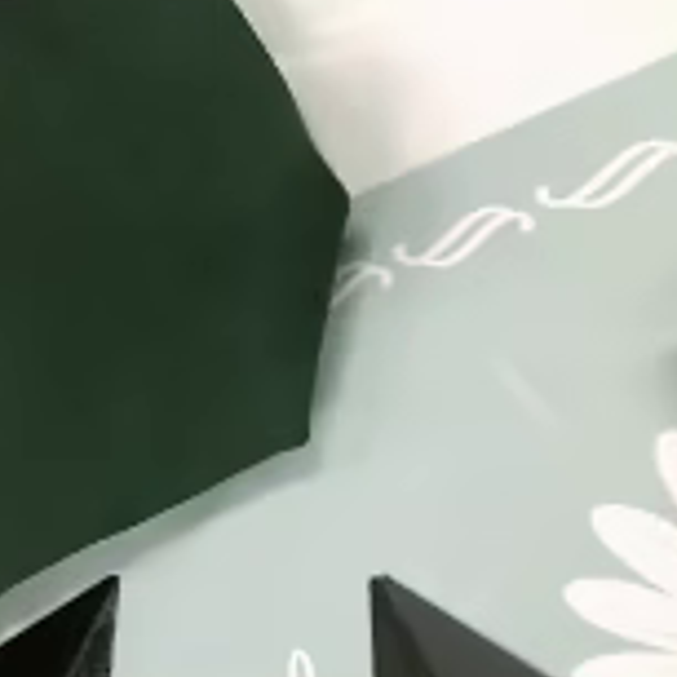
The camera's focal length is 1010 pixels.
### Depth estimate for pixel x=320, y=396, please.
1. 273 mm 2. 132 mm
1

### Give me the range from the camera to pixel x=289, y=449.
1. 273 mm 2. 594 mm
1

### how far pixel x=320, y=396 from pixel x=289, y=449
17 mm.

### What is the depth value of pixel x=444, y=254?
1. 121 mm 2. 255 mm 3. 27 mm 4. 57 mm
2

